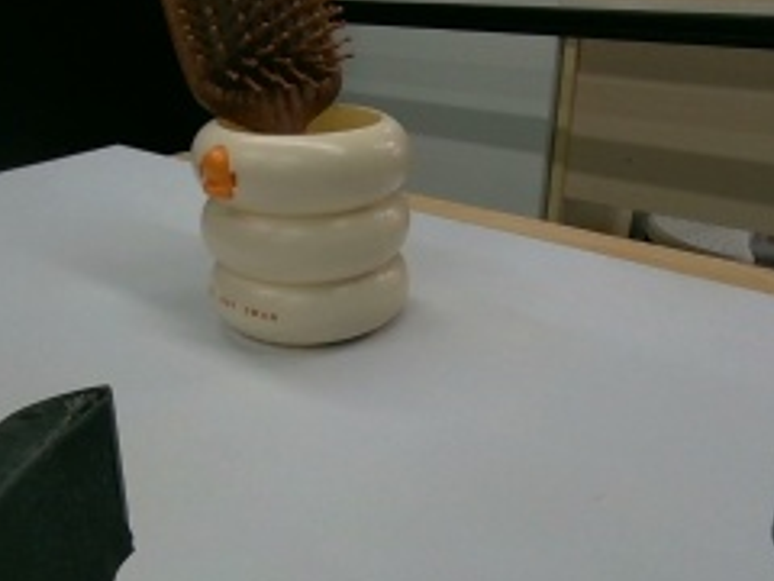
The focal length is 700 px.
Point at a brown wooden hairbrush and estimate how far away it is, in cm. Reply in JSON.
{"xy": [249, 43], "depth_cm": 31.8}
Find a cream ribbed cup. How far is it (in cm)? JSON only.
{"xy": [304, 224], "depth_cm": 31.1}
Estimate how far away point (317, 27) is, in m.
0.331
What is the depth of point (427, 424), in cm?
28.7
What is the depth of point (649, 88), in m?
1.347
